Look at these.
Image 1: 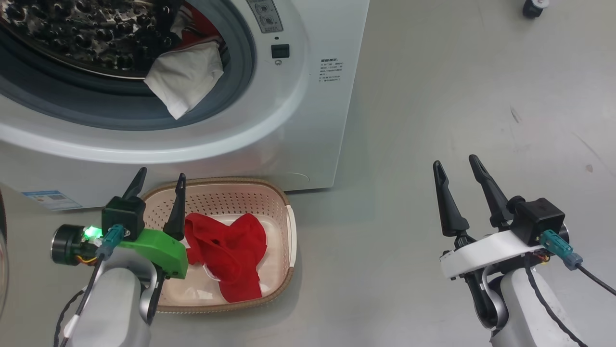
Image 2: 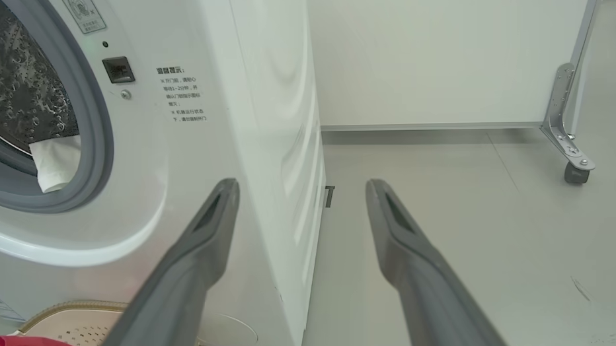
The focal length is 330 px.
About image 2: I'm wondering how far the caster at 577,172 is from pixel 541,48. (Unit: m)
0.300

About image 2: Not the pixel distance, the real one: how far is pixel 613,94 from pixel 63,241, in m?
1.584

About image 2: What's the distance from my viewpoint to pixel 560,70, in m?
0.802

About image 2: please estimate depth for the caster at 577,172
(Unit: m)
0.765

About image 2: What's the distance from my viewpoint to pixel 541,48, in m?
0.782

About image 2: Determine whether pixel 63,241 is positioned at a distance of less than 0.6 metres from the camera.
yep

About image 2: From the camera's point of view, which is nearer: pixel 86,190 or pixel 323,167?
pixel 86,190

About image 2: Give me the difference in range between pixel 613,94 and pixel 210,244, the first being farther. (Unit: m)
1.041

